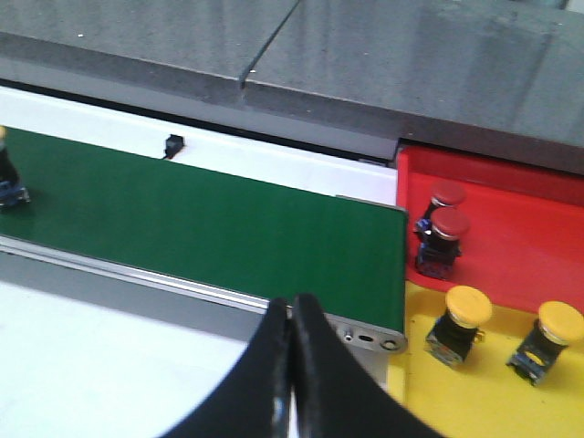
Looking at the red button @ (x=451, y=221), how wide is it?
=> 0.037 m
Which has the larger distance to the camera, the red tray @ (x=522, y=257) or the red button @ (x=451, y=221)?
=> the red tray
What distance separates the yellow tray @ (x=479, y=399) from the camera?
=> 0.392 m
